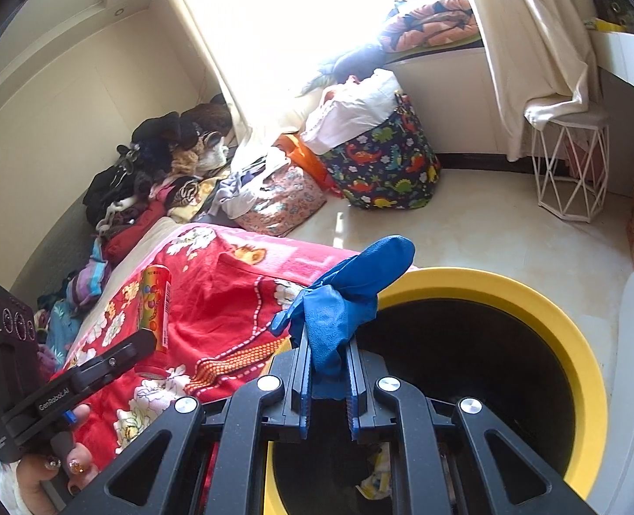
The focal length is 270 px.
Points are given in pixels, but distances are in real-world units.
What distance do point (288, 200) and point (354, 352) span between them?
4.721 feet

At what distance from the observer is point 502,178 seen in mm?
1031

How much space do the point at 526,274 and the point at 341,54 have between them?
4.532 ft

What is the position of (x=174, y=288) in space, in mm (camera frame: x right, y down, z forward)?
(-284, 59, 478)

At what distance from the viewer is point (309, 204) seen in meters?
1.565

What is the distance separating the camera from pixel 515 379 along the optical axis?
7.08 inches

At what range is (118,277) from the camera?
108.7 cm

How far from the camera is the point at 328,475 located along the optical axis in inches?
7.88

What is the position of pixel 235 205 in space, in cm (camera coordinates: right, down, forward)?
(-45.4, -28.9, 141.9)

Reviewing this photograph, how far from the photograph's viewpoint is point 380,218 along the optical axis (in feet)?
4.147

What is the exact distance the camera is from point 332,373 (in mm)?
97

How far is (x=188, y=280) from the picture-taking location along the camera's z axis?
464mm

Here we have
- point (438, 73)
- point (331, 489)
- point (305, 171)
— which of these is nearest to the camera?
point (331, 489)

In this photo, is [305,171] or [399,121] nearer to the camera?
[399,121]

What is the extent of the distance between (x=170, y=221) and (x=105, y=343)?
0.987m

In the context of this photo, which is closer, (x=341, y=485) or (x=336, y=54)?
(x=341, y=485)

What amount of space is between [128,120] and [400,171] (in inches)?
96.00

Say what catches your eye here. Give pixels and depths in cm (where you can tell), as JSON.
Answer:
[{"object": "dinosaur bag", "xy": [387, 171], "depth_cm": 106.6}, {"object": "white wire stool", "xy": [570, 171]}]
